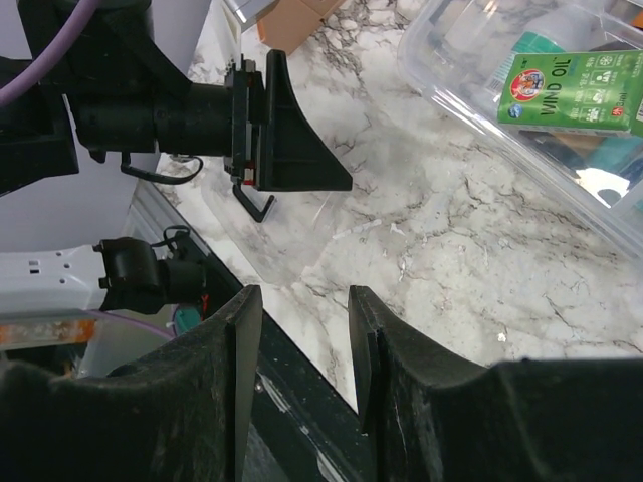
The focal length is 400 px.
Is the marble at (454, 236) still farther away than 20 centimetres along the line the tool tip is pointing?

No.

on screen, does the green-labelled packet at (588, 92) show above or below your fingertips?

Above.

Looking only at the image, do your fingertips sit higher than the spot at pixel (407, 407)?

Yes.

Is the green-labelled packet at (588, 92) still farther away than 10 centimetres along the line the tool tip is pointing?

No.

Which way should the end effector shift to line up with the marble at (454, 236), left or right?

Right.

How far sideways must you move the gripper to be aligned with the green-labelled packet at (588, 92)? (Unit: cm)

Right: 12.2 centimetres.

